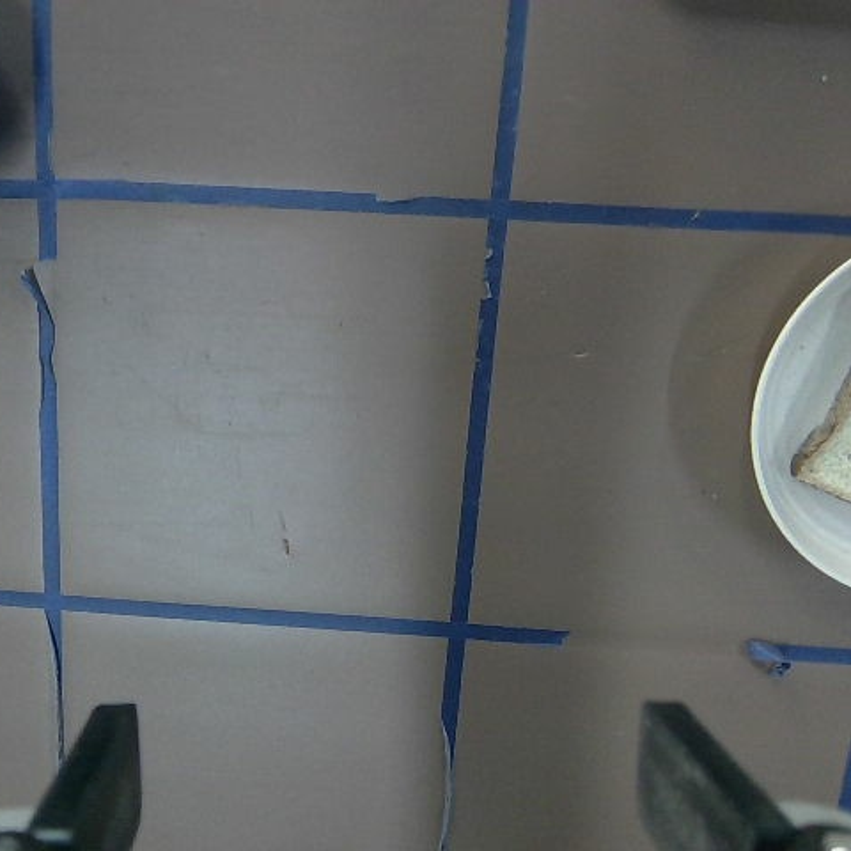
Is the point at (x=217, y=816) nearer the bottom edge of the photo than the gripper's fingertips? Yes.
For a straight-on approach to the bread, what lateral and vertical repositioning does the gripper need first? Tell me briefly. I'd say 10.1 inches right and 0.5 inches up.
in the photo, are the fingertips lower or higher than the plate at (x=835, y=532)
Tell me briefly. The fingertips are lower in the photo.
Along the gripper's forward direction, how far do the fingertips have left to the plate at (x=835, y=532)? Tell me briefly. I'd say 11.3 inches.
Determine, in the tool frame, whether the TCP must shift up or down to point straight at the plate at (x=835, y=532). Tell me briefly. Go down.
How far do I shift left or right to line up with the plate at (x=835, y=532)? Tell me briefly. 10.5 inches right to line up with the plate at (x=835, y=532).
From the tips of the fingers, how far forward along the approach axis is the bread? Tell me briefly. That'd be 10.7 inches.
